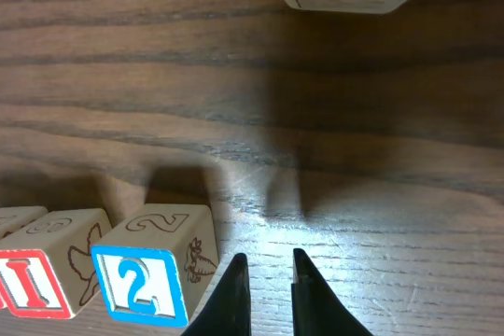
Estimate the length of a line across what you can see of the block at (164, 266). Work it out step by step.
Actual span ≈ 4.2 cm
Opposite edges: (95, 266), (217, 266)
Span in pixels = 217 − 95 = 122 px
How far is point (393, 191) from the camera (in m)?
0.099
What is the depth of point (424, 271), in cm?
10.6
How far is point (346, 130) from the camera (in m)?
0.096
